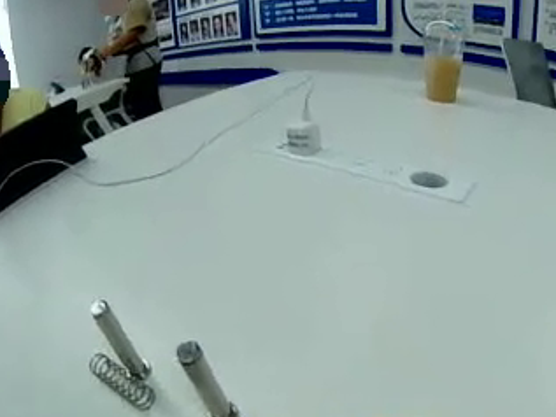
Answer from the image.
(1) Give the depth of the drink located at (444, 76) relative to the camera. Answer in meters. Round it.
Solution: 0.65 meters.
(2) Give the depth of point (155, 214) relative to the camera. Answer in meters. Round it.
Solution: 0.39 meters.
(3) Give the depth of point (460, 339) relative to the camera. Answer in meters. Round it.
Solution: 0.19 meters.
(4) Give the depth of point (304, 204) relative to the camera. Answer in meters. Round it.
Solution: 0.36 meters.
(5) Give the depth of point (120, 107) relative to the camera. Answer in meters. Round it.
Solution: 2.18 meters.
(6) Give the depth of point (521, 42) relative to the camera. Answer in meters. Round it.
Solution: 0.86 meters.
